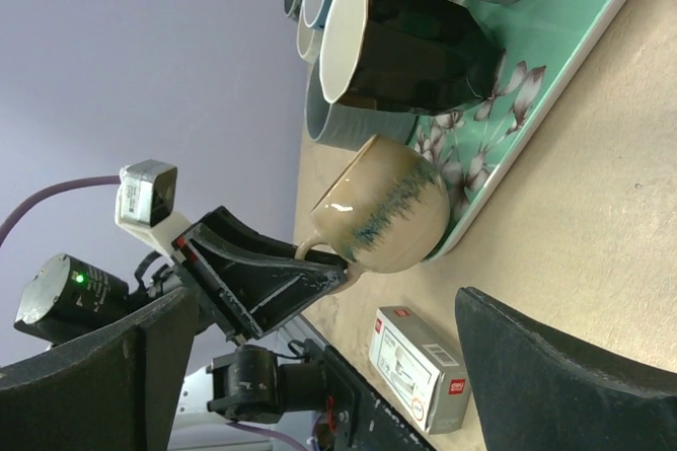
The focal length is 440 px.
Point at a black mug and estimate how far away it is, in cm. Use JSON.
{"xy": [409, 56], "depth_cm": 27.8}
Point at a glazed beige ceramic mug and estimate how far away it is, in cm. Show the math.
Pixel: (380, 215)
Edge pixels: (348, 260), (426, 160)
Span in pixels = √((426 - 348)² + (260 - 160)²) = 127 px
Physical span ≈ 9.2 cm
Depth = focal length · physical span / span in pixels = 440 · 9.2 / 127 = 31.9 cm
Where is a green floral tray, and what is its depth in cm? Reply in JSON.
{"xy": [547, 30], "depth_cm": 27.2}
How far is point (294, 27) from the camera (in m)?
0.784
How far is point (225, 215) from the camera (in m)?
0.375
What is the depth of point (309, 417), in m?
0.659
